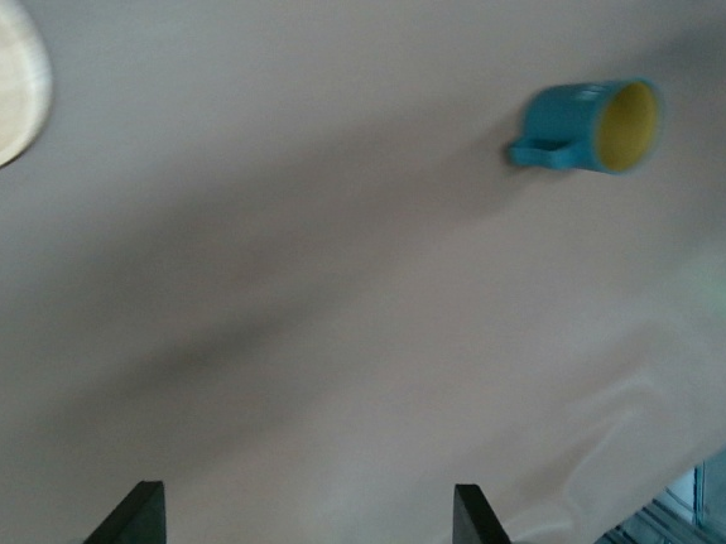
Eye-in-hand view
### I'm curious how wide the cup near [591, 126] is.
72 mm

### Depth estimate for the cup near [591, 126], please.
406 mm

